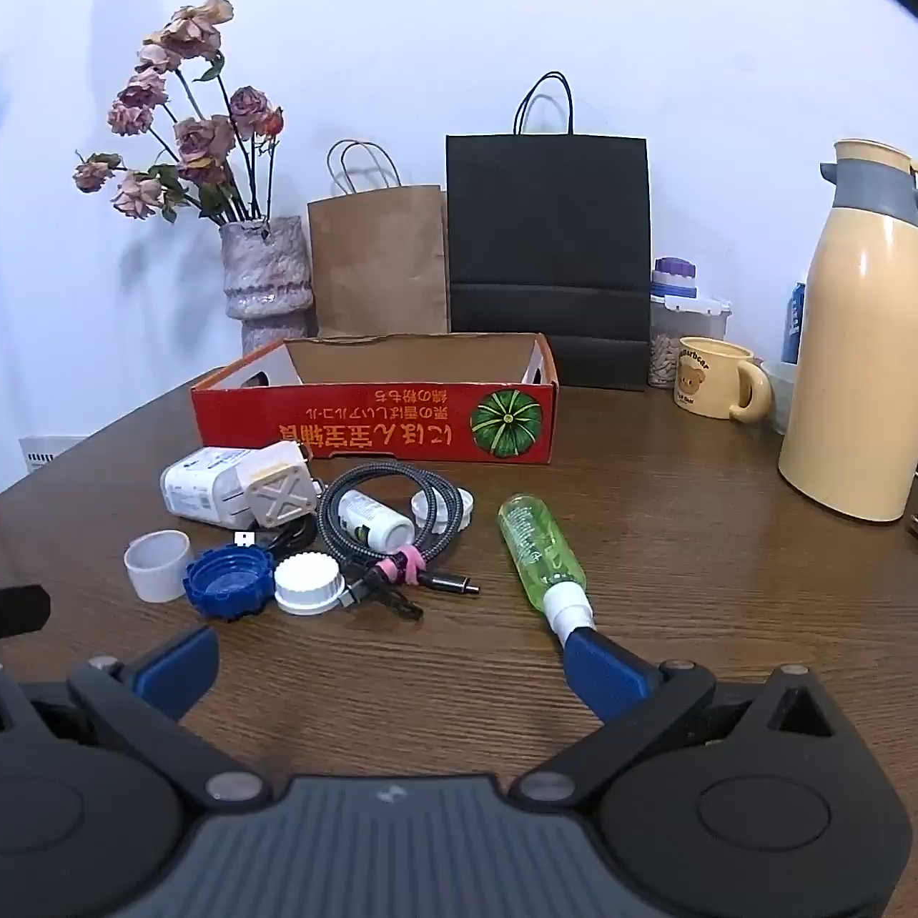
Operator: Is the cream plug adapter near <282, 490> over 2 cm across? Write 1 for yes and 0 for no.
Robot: 1
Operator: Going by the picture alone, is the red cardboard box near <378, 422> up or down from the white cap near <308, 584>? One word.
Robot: up
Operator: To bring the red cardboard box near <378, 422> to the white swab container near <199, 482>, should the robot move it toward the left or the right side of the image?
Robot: left
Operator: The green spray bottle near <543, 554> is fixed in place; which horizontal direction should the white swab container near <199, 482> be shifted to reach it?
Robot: right
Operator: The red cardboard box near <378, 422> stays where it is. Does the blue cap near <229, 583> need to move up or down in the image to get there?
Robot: up
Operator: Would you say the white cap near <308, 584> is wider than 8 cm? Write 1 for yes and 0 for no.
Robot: 0
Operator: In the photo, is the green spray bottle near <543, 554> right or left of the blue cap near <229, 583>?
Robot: right
